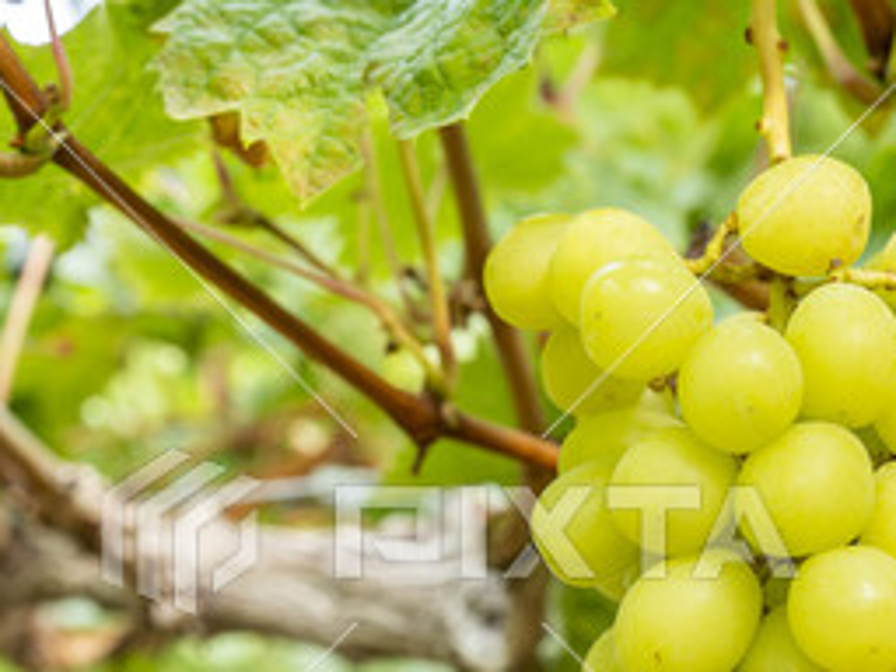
Quick one: the shine muscat grape located at (785, 537) nearer the lens than the grapevine branch located at (295, 327)? True or false?
true
What's the camera depth reading for pixel (617, 257), in inches?
23.5
Between the grapevine branch located at (295, 327) and the shine muscat grape located at (785, 537), what's the distance, in inches?
7.0
What is the depth value of pixel (817, 229), in inches?
23.1
what's the real distance pixel (817, 229) to pixel (617, 257)
I need it in inches.
2.0
